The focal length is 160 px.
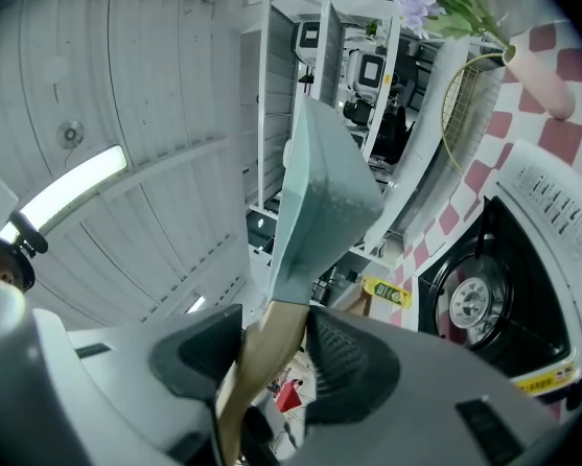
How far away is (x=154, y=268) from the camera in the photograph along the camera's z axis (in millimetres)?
1684

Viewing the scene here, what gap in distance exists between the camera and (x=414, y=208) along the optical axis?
152.0 cm

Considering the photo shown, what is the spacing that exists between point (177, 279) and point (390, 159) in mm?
3412

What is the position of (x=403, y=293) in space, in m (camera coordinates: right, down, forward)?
(0.308, 0.162, 0.370)

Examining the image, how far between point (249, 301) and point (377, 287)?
4.414 metres

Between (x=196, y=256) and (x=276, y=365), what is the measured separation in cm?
293.2

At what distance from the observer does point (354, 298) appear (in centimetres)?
252.2

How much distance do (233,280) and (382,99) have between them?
15.412 feet

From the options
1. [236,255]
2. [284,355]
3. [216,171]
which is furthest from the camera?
[236,255]

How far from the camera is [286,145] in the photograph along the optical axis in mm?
1281

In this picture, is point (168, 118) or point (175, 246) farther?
point (175, 246)

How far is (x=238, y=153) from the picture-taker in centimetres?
214.6

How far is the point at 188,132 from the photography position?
57.17 inches

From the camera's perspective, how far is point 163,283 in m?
1.917

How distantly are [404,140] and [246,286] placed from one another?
4830mm

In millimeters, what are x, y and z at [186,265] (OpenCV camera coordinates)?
(-1755, 569, 2302)

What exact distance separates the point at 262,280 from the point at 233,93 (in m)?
4.563

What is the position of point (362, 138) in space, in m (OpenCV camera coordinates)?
(0.510, -0.658, 0.969)

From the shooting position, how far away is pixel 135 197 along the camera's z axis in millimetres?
1176

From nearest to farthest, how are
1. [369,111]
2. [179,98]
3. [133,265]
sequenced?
1. [179,98]
2. [133,265]
3. [369,111]

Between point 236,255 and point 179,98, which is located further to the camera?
point 236,255

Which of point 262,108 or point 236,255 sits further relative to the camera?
point 236,255

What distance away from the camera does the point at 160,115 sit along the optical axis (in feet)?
3.451
